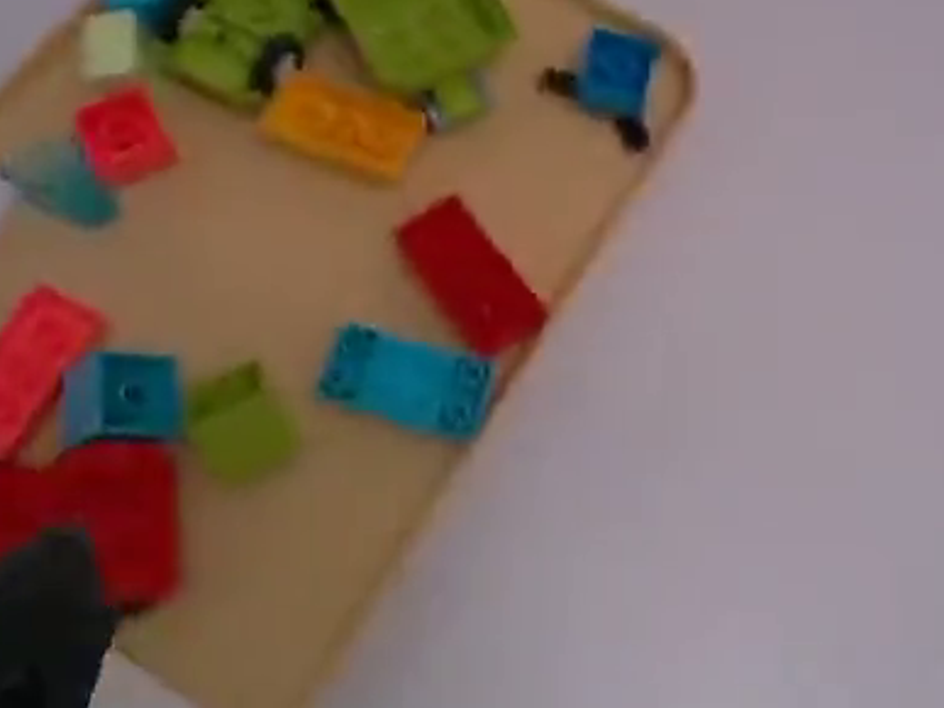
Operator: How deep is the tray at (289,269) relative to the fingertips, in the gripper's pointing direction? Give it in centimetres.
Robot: 28.5 centimeters.
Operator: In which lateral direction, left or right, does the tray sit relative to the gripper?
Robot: Left.
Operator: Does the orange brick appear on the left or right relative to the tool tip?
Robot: Left.
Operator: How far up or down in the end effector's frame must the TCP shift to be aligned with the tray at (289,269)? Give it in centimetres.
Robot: Down: 12.3 centimeters.
